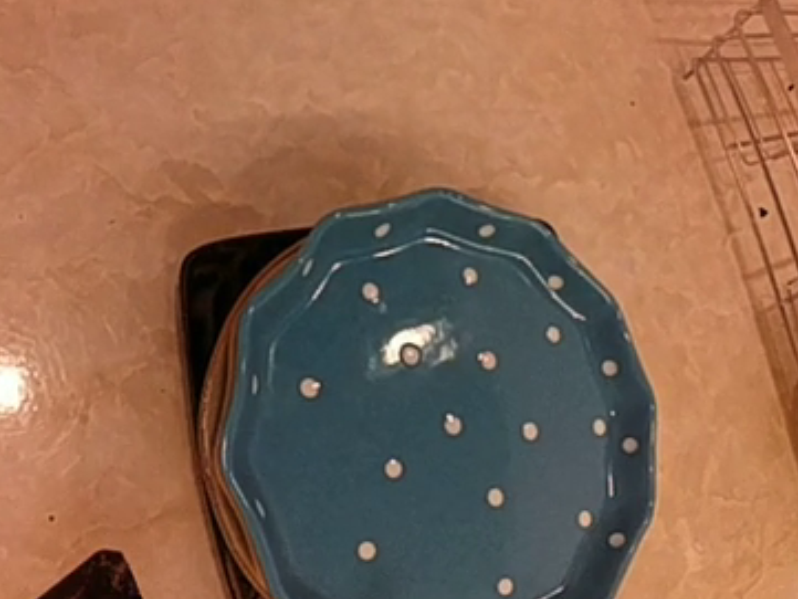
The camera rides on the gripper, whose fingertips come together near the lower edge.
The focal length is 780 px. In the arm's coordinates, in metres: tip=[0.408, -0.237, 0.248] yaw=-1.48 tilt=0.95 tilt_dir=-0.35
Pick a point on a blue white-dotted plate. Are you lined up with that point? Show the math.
Blue white-dotted plate: pixel (443, 418)
Going straight down, the gripper lands at: (174, 523)
Offset right in the image ≈ 0.096 m
Offset up in the image ≈ 0.046 m
Image right, in the arm's axes = (cos(yaw), sin(yaw)) = (cos(-1.48), sin(-1.48)) = (0.091, -0.996)
Image up, in the arm's axes = (-sin(yaw), cos(yaw)) = (0.996, 0.091)
Move = offset right × image right + offset up × image up = 0.096 × (0.091, -0.996) + 0.046 × (0.996, 0.091) = (0.055, -0.091) m
Goal = tip + move = (0.408, -0.237) + (0.055, -0.091) = (0.463, -0.328) m
Distance to move = √(0.055² + (-0.091)²) = 0.106 m
Lined up (within 0.02 m)? 0.106 ≥ 0.02, so no
